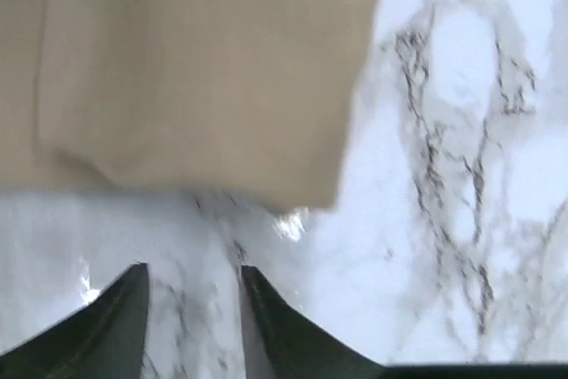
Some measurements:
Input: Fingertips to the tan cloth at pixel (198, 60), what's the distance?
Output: That's about 68mm.
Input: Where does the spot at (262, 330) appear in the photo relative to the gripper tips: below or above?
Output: The spot at (262, 330) appears below the gripper tips in the photo.
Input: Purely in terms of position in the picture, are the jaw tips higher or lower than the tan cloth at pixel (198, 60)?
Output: The jaw tips are lower in the picture.
